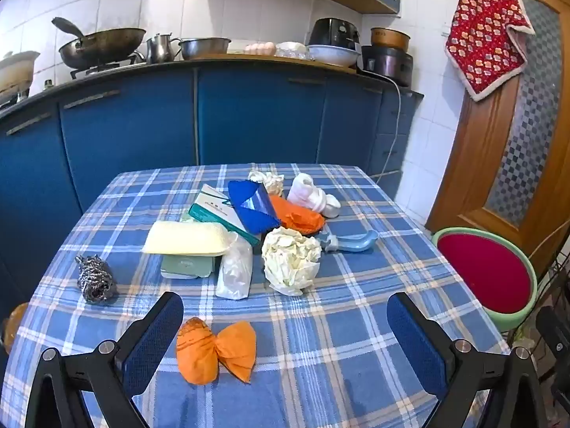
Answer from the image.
Width of the white plastic bag @ (x=236, y=270) please.
[A] 2.2 cm [B] 1.0 cm [C] 3.2 cm [D] 1.5 cm
Answer: C
Estimate the real-world distance between the cream paper ball @ (x=291, y=260) and the blue plaid table @ (x=332, y=368).
[A] 10.7 cm [B] 7.1 cm
Answer: A
Could you tell me how far apart the white plastic bag @ (x=236, y=270) and the steel scourer @ (x=96, y=279) really are?
[A] 6.7 cm [B] 14.6 cm
Answer: B
Compare the depth of the blue packet @ (x=253, y=204) and the orange crumpled wrapper @ (x=216, y=350). Which is farther?
[A] the blue packet [B] the orange crumpled wrapper
Answer: A
